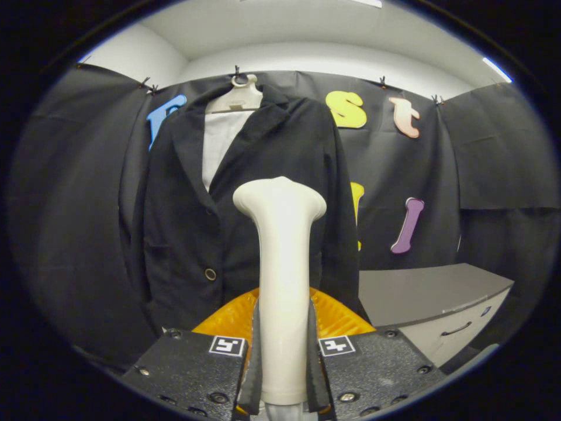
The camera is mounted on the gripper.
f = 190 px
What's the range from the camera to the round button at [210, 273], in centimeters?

~27.2 cm.

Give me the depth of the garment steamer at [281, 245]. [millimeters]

~126 mm.

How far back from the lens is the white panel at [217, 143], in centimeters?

~31.9 cm.

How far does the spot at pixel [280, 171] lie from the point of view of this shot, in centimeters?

~29.2 cm.

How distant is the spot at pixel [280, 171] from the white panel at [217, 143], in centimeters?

~14.1 cm.

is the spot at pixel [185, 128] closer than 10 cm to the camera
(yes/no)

No.

